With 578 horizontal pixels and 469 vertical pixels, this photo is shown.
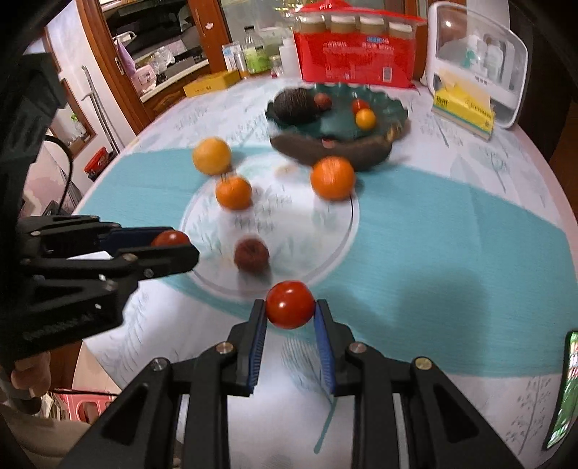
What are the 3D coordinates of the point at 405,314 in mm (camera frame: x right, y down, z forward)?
(92, 53, 154)

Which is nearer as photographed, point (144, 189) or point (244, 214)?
point (244, 214)

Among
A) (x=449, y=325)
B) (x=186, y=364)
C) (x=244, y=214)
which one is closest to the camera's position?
(x=186, y=364)

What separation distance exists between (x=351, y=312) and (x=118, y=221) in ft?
1.177

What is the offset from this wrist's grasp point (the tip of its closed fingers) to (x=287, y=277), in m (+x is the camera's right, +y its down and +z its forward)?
(-0.003, -0.011, 0.058)

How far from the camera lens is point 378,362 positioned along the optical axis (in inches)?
2.60

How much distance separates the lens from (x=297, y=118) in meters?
0.294

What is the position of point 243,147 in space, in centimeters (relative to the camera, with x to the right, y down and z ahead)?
(-7.1, -15.4, 30.7)

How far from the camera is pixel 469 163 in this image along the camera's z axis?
22.9 cm

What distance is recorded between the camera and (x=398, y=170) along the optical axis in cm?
23.6

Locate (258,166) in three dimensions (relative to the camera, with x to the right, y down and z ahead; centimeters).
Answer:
(-4.1, -10.8, 27.5)

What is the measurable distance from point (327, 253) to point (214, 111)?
0.459 m

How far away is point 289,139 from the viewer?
9.31 inches

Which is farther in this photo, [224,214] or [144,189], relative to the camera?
[144,189]

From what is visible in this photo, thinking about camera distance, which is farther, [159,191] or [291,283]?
[159,191]

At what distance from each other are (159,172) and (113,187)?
0.149 meters

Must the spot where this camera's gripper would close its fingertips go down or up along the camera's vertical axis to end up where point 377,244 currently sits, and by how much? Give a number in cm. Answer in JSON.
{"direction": "up", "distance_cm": 4.0}

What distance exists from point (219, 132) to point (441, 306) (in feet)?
1.378

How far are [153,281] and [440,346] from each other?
0.931 feet

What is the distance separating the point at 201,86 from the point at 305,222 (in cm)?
67.4

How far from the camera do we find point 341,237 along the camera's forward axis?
20.0 cm

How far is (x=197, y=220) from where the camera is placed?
0.241 meters

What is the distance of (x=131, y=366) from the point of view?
0.518 ft

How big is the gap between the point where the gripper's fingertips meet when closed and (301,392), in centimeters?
7.0

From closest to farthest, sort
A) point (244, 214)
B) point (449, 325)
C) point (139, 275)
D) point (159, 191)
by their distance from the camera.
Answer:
point (139, 275)
point (449, 325)
point (244, 214)
point (159, 191)

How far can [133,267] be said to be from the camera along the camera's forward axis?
0.082 metres

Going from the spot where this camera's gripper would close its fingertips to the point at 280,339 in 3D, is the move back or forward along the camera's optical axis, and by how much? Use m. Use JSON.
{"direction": "forward", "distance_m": 0.032}
